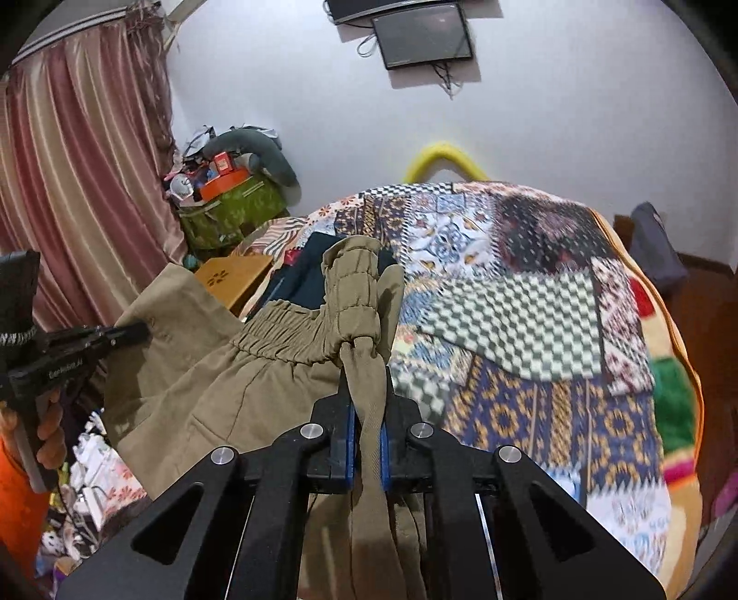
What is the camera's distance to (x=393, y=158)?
4.340 feet

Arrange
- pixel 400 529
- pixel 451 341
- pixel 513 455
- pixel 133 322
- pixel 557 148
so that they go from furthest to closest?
1. pixel 557 148
2. pixel 451 341
3. pixel 133 322
4. pixel 400 529
5. pixel 513 455

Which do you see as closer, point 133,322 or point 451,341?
point 133,322

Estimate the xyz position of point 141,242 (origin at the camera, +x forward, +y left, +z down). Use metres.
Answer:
(1.323, 1.324, -0.382)

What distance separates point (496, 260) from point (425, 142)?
3.327 feet

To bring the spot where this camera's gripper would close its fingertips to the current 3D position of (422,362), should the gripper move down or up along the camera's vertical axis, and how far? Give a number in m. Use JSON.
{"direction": "down", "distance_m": 0.029}

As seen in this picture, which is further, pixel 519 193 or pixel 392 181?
pixel 392 181

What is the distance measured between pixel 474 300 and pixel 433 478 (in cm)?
37.8

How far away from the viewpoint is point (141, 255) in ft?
4.344

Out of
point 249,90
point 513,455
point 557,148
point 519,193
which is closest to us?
point 513,455

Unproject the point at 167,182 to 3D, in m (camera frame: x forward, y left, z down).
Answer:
(1.448, 1.284, -0.822)

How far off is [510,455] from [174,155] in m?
2.222

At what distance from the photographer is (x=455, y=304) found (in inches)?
15.69

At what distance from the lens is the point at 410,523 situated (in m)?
0.086

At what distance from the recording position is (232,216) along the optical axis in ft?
4.526

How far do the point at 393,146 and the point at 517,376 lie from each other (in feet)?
4.293

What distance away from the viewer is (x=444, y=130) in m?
1.127

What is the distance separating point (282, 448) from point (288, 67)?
5.612 feet

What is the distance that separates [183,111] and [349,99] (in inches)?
53.07

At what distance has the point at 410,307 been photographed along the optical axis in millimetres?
414

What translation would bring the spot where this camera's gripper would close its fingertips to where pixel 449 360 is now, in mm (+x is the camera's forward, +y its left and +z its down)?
(190, -103, 27)

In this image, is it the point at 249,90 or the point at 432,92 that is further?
the point at 249,90

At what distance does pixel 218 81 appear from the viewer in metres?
1.220

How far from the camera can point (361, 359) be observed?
117mm

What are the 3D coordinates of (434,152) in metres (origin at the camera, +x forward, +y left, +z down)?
(1.202, -0.357, -0.737)

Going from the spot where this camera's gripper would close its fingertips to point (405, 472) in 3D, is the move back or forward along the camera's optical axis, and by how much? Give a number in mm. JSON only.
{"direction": "back", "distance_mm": 63}

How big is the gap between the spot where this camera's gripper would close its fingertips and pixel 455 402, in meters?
0.199
